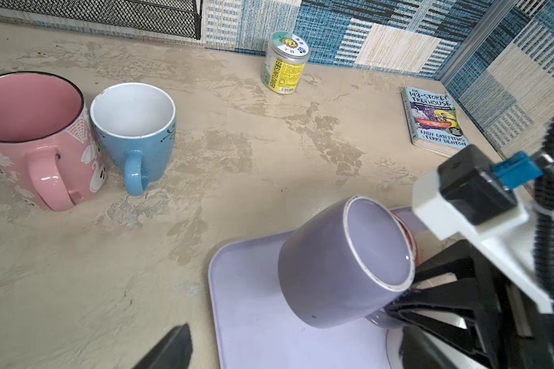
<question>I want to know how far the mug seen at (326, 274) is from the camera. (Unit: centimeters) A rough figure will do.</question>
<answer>20 cm</answer>
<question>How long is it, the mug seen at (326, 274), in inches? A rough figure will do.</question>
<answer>5 in</answer>
